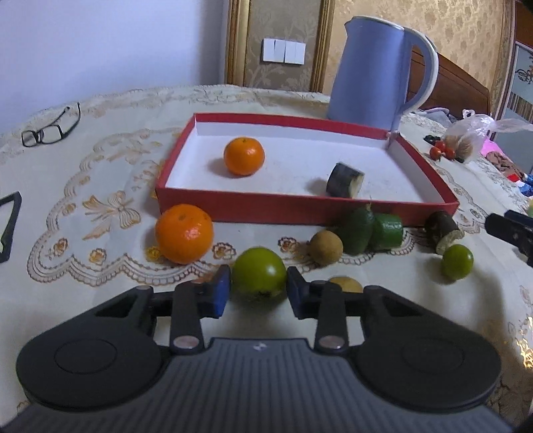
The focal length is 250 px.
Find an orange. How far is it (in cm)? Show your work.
Position in the image: (244, 156)
Endpoints: (223, 157), (265, 157)
Size in the image = 265 - 223 = 42 px
Actual size: about 4.3 cm
Distance from the camera = focal length * actual size / size in the image = 250 * 4.3 / 42 = 25.6 cm
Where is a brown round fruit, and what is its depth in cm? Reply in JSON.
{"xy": [325, 248], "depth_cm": 17.4}
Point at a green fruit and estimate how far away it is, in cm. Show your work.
Position in the image: (259, 278)
Endpoints: (258, 246), (258, 295)
Size in the image = 295 - 246 = 49 px
Actual size: about 3.0 cm
Distance from the camera = focal length * actual size / size in the image = 250 * 3.0 / 49 = 15.3 cm
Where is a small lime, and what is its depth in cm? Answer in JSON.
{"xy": [457, 261], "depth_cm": 16.6}
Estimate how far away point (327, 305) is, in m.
0.081
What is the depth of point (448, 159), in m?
0.414
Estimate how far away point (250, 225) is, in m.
0.211
